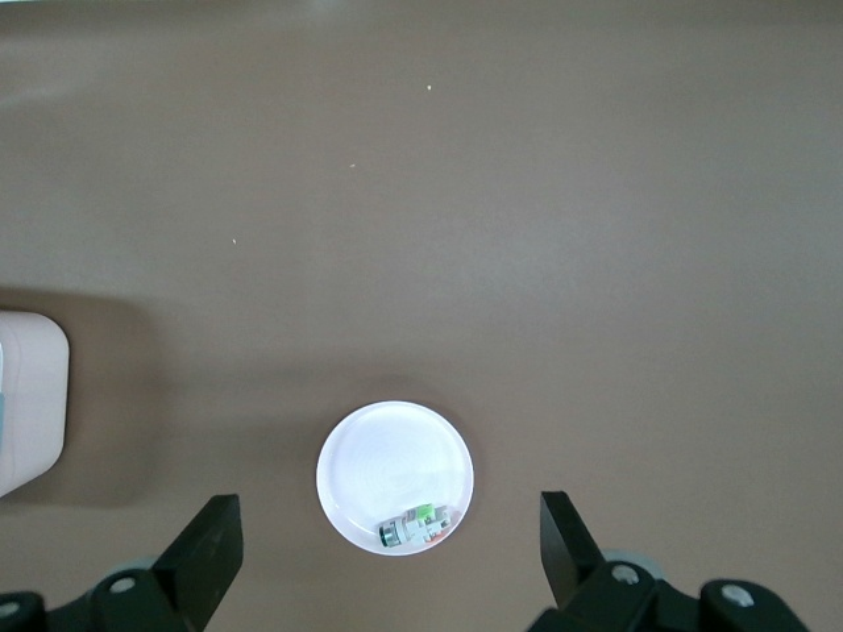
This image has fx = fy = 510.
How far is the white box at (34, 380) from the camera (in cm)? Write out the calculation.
Physical span: about 18.4 cm
Endpoints: (34, 314), (34, 477)
Apparent span = 477 - 314 = 163 px
Distance = focal length * physical span / apparent span = 510 * 18.4 / 163 = 57.6 cm
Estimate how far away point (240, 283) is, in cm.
61.0
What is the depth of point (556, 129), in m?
0.60
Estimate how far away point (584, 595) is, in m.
0.10
